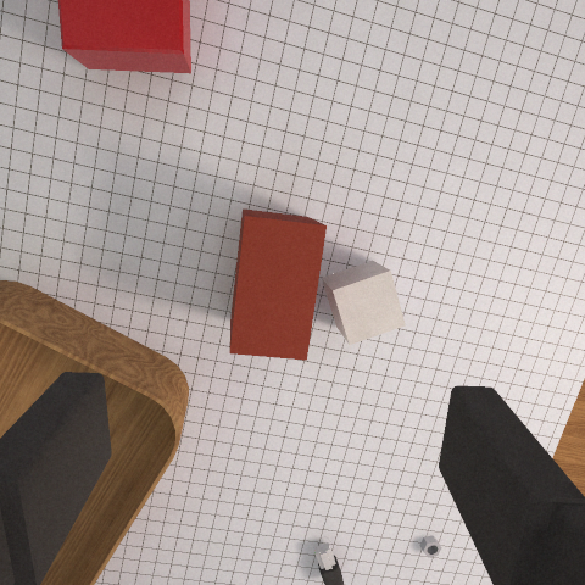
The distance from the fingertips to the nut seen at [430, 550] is 0.307 meters.
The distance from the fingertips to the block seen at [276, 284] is 0.119 meters.
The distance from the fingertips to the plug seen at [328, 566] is 0.273 meters.
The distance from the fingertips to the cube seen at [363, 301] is 0.156 meters.
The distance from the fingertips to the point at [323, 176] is 0.194 meters.
